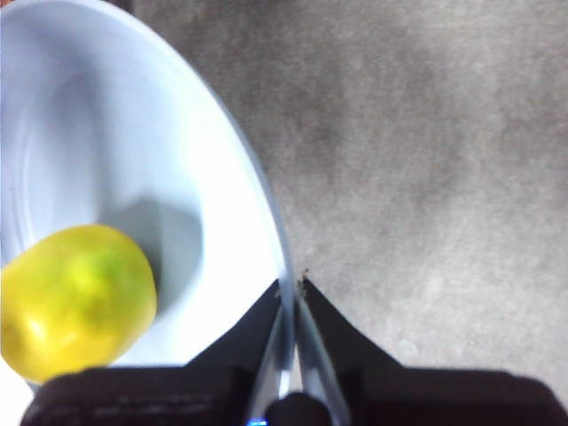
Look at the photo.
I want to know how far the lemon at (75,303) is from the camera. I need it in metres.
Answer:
about 0.144 m
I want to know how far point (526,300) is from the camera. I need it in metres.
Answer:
about 0.170 m
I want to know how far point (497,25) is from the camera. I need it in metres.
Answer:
about 0.164 m
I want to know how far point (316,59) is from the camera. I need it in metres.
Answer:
about 0.204 m
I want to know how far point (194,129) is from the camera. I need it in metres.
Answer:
about 0.144 m
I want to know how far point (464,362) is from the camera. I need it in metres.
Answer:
about 0.185 m
